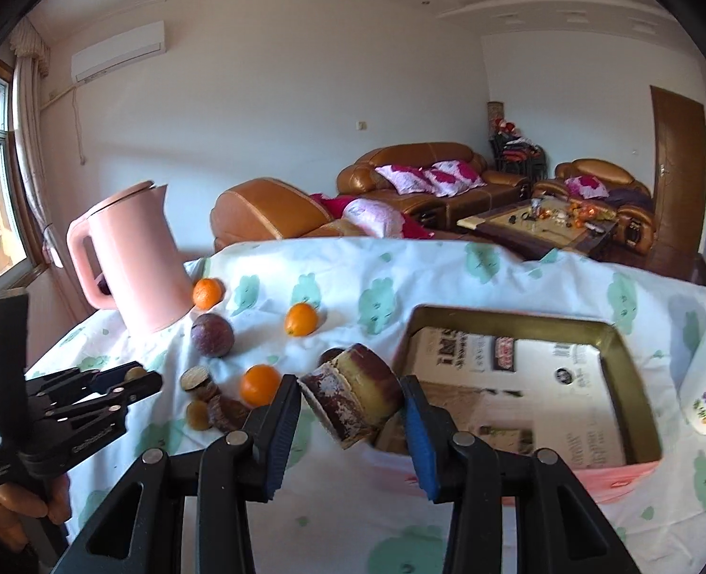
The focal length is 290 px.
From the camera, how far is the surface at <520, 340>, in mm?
237 millimetres

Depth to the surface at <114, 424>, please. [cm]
11.7 centimetres

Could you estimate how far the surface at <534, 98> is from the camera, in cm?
290.8 centimetres

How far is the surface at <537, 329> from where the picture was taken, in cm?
22.3 centimetres

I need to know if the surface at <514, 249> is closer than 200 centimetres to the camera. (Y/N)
Y

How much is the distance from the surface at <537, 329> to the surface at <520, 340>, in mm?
21 millimetres

